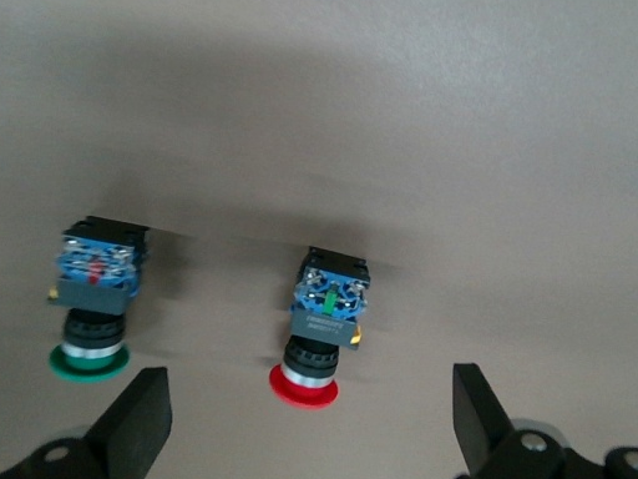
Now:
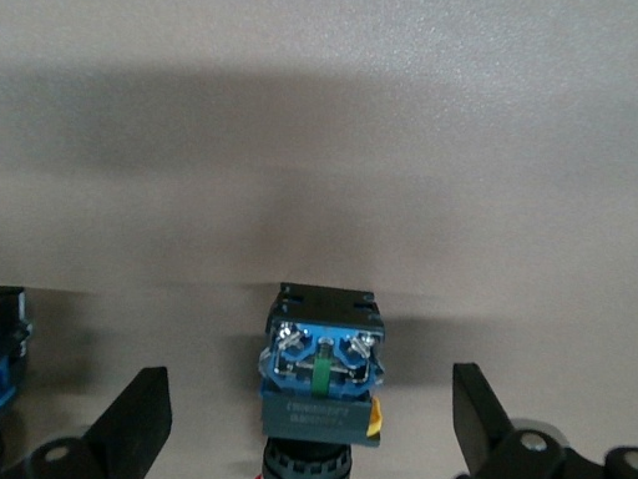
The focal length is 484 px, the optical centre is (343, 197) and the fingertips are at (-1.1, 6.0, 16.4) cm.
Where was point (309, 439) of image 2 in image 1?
[317, 339]
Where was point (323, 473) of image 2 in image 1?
[321, 361]
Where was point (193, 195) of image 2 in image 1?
[263, 185]
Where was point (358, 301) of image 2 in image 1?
[356, 263]
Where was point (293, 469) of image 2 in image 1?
[304, 356]
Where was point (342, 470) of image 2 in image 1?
[333, 362]
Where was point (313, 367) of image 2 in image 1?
[325, 297]
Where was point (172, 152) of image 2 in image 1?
[250, 148]
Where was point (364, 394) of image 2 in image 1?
[353, 317]
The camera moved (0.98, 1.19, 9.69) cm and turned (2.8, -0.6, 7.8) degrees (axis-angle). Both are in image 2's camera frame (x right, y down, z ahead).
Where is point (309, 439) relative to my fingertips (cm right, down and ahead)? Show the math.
Same point in image 1: (317, 339)
Lens distortion: small
With the camera's turn undone = (317, 339) rotated by (-2.8, 0.6, -7.8) degrees = (343, 367)
Shift in y = 367 − 439 = -72 px
Pixels from centre = 367 − 197 = 170 px
Depth = (focal length × move down − pixels from centre × move ahead) ÷ shift = (484 × 1.19 − 170 × 9.69) ÷ (-72) = (575.96 − 1647.3) ÷ (-72) = -1071.34 ÷ (-72) = 14.9 cm
Right of the camera = (x − centre x) × depth ÷ focal length = (309 − 343) × 14.9 ÷ 484 = -1.0 cm
Down from the camera = (y − centre y) × depth ÷ focal length = (439 − 197) × 14.9 ÷ 484 = 7.5 cm
Offset = (right, down, depth) − fingertips = (-1.0, 7.5, 14.9) − (-1.1, 6.0, 16.4) = (0.1, 1.5, -1.5) cm
Between the fingers? maybe
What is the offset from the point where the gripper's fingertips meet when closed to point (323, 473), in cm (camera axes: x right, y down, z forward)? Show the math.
Same point in image 1: (321, 361)
Lens distortion: small
With the camera's turn undone = (321, 361) rotated by (-2.8, 0.6, -7.8) degrees = (350, 389)
Shift in y = 389 − 473 = -84 px
Pixels from centre = 389 − 197 = 192 px
Depth = (focal length × move down − pixels from centre × move ahead) ÷ shift = (484 × 1.19 − 192 × 9.69) ÷ (-84) = (575.96 − 1860.48) ÷ (-84) = -1284.52 ÷ (-84) = 15.3 cm
Right of the camera = (x − centre x) × depth ÷ focal length = (323 − 343) × 15.3 ÷ 484 = -0.6 cm
Down from the camera = (y − centre y) × depth ÷ focal length = (473 − 197) × 15.3 ÷ 484 = 8.7 cm
Offset = (right, down, depth) − fingertips = (-0.6, 8.7, 15.3) − (-1.1, 6.0, 16.4) = (0.5, 2.7, -1.1) cm
Between the fingers? no
